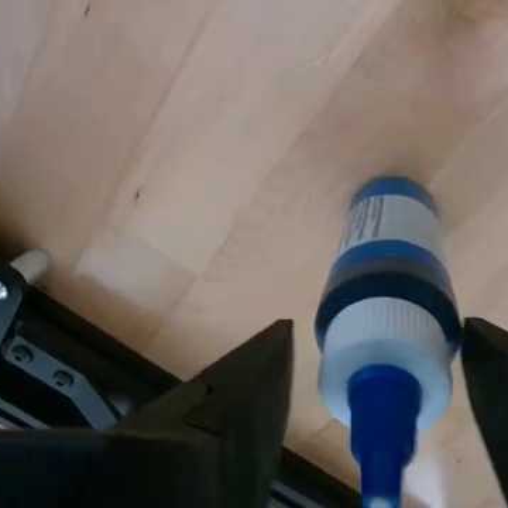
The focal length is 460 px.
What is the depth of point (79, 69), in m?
0.167
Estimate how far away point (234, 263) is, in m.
0.196
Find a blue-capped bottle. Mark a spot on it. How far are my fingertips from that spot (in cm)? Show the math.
Where the fingertips would meet: at (364, 338), depth ≈ 11.0 cm
Blue-capped bottle: at (388, 326), depth ≈ 9.2 cm
Ahead = object depth − fingertip depth = 9.2 − 11.0 = -1.8 cm
Right of the fingertips ≈ 0.3 cm
Down from the fingertips ≈ -0.5 cm
Total distance = √(ahead² + right² + down²) = √((-1.8)² + 0.3² + (-0.5)²) = 1.9 cm
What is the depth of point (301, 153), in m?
0.170
